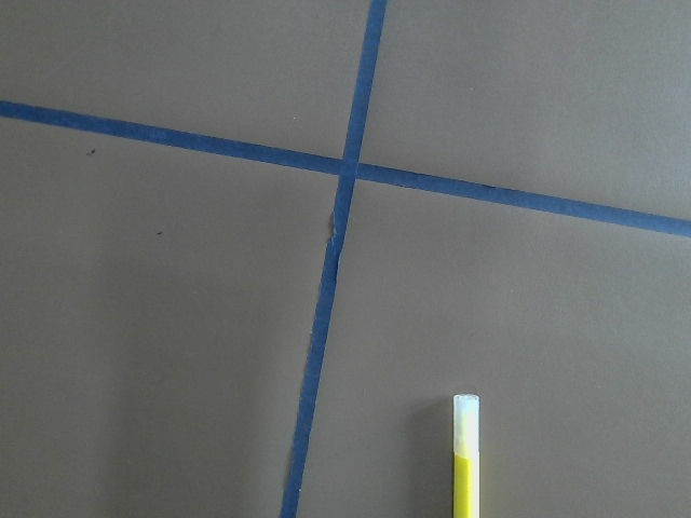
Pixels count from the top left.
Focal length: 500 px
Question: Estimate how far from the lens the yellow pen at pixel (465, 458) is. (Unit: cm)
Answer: 30.4 cm

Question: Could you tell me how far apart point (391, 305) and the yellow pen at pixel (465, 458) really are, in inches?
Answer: 4.0 in

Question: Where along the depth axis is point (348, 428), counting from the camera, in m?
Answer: 0.315 m

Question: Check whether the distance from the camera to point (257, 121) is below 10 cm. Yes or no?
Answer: No

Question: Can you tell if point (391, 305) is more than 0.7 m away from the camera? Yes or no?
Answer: No

